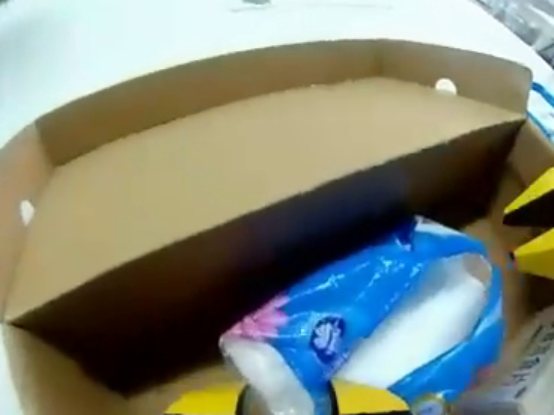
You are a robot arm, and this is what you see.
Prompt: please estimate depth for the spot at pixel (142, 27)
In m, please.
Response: 0.334 m.

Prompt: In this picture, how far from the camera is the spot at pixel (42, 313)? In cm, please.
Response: 7.7 cm.

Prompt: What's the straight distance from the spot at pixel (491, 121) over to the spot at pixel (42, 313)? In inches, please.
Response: 9.1 in.

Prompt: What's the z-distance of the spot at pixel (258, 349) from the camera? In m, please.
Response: 0.124 m.

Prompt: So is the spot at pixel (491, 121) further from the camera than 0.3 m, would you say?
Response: No.

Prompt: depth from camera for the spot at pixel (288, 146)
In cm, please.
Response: 14.0 cm.

